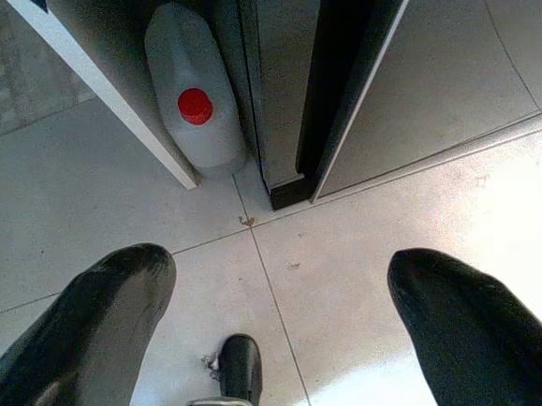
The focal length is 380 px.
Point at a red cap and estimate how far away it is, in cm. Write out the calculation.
Position in the image: (196, 105)
Opposite edges: (184, 90), (205, 122)
Apparent span = √((205 − 184)² + (122 − 90)²) = 38 px
Actual span ≈ 4.9 cm
Distance = focal length × actual span / apparent span = 380 × 4.9 / 38 = 49.0 cm
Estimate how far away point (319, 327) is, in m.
0.658
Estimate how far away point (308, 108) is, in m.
0.388
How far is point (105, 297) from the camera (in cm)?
7.0
